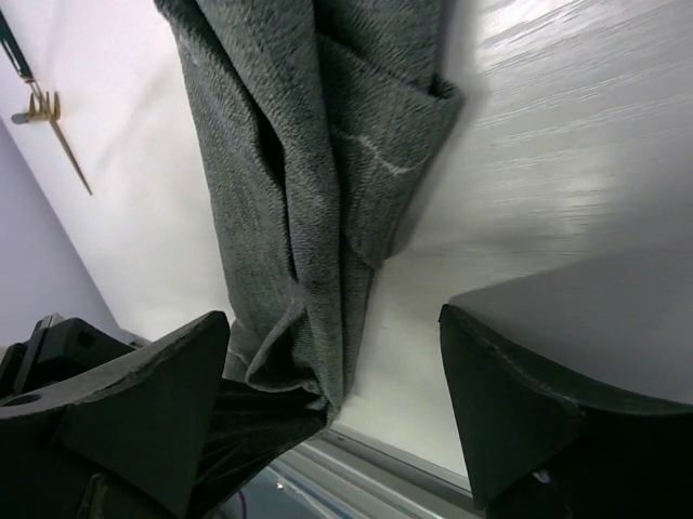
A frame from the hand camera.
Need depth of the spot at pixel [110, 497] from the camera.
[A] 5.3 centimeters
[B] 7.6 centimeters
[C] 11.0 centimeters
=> B
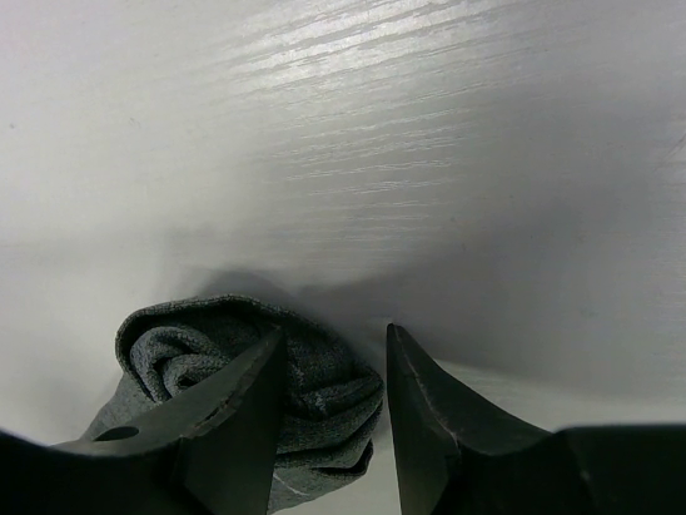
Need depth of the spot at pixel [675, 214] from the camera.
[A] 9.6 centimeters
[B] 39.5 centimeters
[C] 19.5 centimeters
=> A
